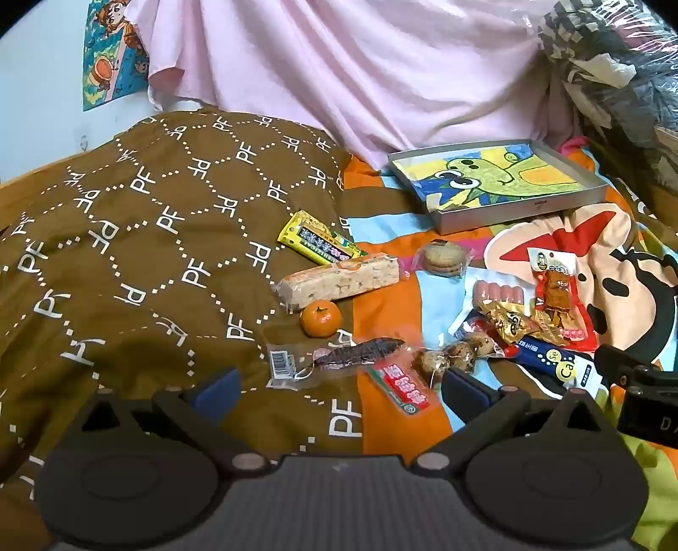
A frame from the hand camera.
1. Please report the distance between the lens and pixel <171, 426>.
Approximately 7.2 centimeters.
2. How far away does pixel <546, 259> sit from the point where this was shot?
Its depth is about 36.0 centimeters.
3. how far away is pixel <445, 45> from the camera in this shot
I'd say 47.0 centimeters.
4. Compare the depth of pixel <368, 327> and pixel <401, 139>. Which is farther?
The more distant is pixel <401, 139>.
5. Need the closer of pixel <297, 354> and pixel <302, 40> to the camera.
Pixel <297, 354>, I think.
